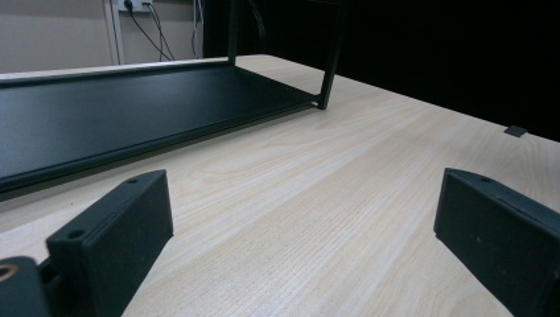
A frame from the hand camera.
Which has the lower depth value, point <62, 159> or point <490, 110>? Point <62, 159> is in front.
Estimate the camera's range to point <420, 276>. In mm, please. Somewhere near 173 mm.
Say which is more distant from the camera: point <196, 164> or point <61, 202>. Looks like point <196, 164>.
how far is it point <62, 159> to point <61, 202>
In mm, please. ~46 mm
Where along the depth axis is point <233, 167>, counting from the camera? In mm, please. 250 mm or so.
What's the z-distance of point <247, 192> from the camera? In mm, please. It's 223 mm away.
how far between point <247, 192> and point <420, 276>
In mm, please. It comes to 130 mm.
